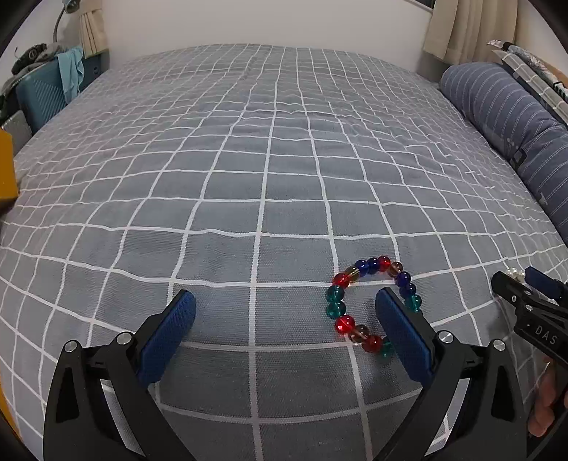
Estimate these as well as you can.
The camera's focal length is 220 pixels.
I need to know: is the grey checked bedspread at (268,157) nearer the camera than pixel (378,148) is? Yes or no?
yes
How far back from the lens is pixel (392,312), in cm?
Pixel (392,312) sits 8.8 cm from the camera.
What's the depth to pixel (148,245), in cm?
The camera depth at pixel (148,245) is 13.0 cm.
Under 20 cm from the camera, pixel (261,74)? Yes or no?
no
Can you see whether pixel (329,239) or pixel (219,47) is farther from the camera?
Comparing how far pixel (329,239) and pixel (219,47) are from the camera, the farther is pixel (219,47).
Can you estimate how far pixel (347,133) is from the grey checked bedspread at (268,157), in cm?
Pixel (347,133) lies at a distance from the grey checked bedspread at (268,157) of about 13.5 cm.
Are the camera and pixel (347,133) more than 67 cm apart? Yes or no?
no
